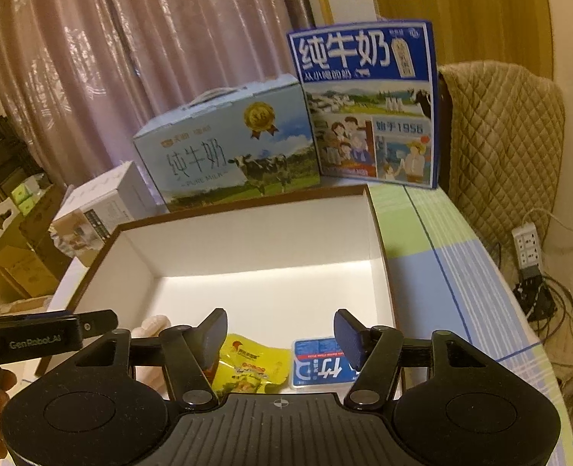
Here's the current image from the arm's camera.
Tell me the distance from the viewpoint to point (x=83, y=242). (Unit: metres) Roughly is fine. Format: JSON Answer: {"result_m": 0.47}
Depth of the box at (x=259, y=233) from the viewer, in metres? Roughly is fine. Format: JSON Answer: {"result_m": 0.35}
